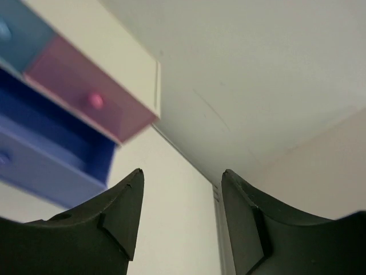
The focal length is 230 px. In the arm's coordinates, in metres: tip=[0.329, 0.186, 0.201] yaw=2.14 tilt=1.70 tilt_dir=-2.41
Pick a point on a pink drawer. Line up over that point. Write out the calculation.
Pink drawer: pixel (86, 97)
Going straight down, the gripper lands at: (24, 270)
Error right in the picture ≈ -0.064 m (as if seen from straight overhead; perspective puts the point's pixel right of the landing spot)
Error up in the picture ≈ 0.158 m
Picture right, in the arm's axes = (cos(yaw), sin(yaw)) = (cos(2.14), sin(2.14)) = (-0.539, 0.842)
Picture up, in the arm's axes = (-sin(yaw), cos(yaw)) = (-0.842, -0.539)
Move = error right * picture right + error up * picture up = -0.064 * (-0.539, 0.842) + 0.158 * (-0.842, -0.539) = (-0.099, -0.139) m
New position = tip + move = (0.329, 0.186) + (-0.099, -0.139) = (0.230, 0.047) m
Distance to move = sqrt((-0.099)^2 + (-0.139)^2) = 0.171 m
Lined up to begin with (within 0.02 m)? 0.171 >= 0.02, so no
